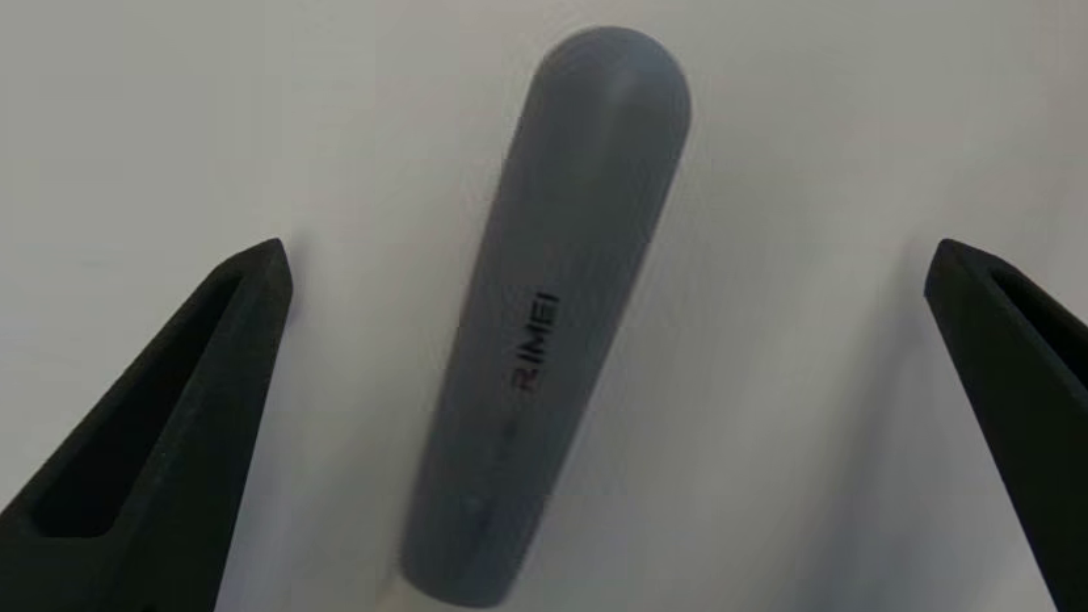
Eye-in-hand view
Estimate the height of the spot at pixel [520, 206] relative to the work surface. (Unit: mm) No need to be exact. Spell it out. twenty-two millimetres
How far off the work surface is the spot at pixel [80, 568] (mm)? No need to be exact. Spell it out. sixty-seven millimetres
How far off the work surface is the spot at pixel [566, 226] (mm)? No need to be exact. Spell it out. twenty-three millimetres
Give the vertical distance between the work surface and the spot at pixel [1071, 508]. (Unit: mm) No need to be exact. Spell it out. fifty-two millimetres
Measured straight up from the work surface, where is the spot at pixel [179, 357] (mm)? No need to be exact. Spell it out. thirty-nine millimetres
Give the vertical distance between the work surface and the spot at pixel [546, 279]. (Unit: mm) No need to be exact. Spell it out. twenty-three millimetres
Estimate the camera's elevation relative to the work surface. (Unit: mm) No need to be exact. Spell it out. one hundred thirty-six millimetres
